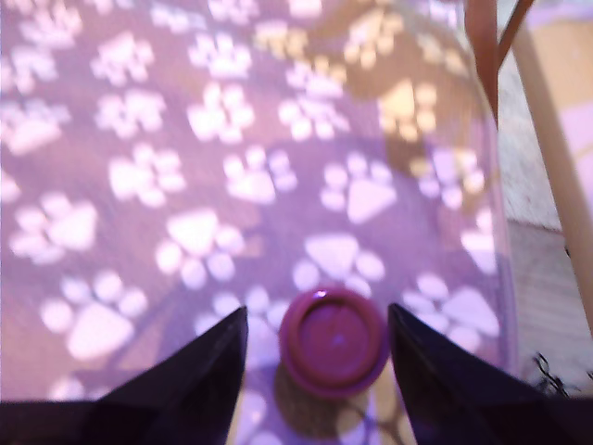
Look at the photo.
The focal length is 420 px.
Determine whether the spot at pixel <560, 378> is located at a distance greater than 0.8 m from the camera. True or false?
true

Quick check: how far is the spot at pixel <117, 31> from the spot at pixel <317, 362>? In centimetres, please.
21.7

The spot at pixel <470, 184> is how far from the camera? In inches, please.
7.2

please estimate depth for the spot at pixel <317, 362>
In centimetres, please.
11.9

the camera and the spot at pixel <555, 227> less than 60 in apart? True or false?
true

